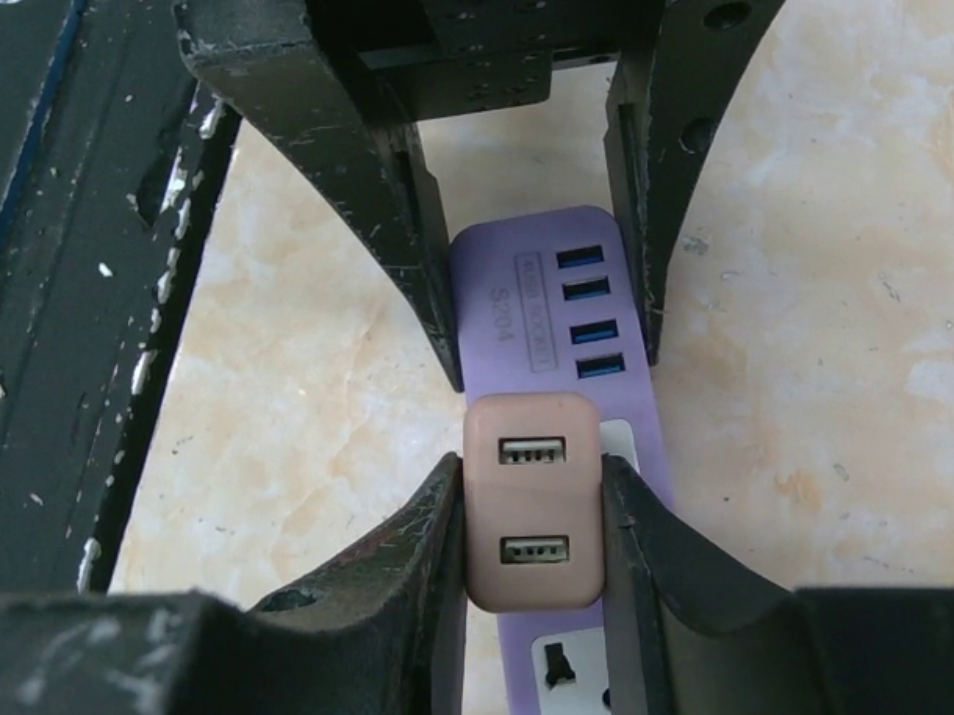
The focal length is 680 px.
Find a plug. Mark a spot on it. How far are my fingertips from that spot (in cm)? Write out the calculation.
Where the fingertips would meet: at (545, 472), depth ≈ 14.9 cm
Plug: at (532, 432), depth ≈ 12.4 cm
Forward = object depth - fingertip depth = 12.4 - 14.9 = -2.5 cm
Right of the fingertips ≈ -0.2 cm
Down from the fingertips ≈ -1.1 cm
Total distance = √(forward² + right² + down²) = √((-2.5)² + (-0.2)² + (-1.1)²) = 2.7 cm
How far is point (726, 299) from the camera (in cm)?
22.0
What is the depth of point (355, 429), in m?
0.218
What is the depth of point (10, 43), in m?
0.242
